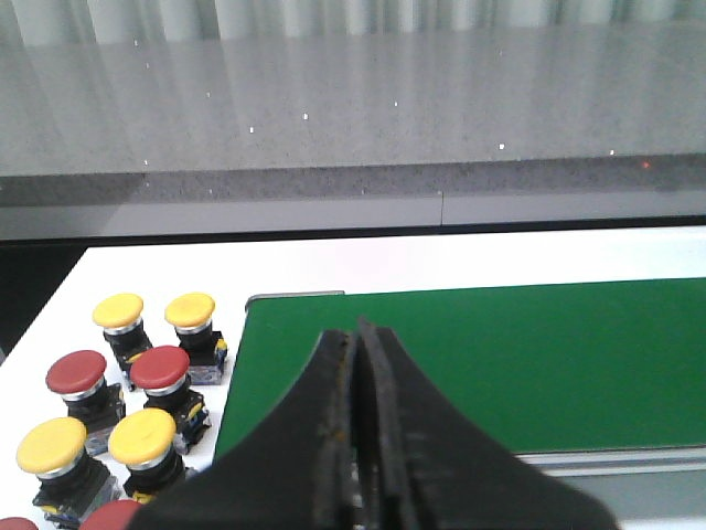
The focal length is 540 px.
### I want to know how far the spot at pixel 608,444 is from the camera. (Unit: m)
About 0.309 meters.

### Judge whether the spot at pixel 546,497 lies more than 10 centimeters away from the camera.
no

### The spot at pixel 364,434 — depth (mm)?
The spot at pixel 364,434 sits about 109 millimeters away.

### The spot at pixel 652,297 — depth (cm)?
Estimated at 41.0 centimeters.

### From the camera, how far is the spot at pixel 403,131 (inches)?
Estimated at 25.0 inches.

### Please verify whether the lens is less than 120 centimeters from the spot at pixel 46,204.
yes

